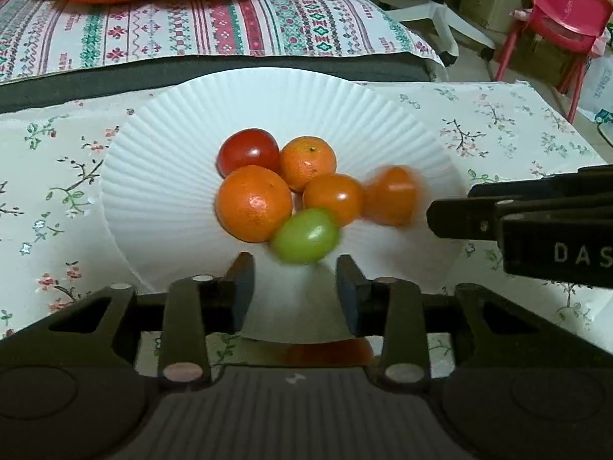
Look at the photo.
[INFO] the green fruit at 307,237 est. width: 3.4 centimeters
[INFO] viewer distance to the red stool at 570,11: 90.5 centimeters
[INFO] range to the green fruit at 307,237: 18.4 centimeters
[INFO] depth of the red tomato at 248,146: 22.0 centimeters
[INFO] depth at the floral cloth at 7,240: 18.1 centimeters
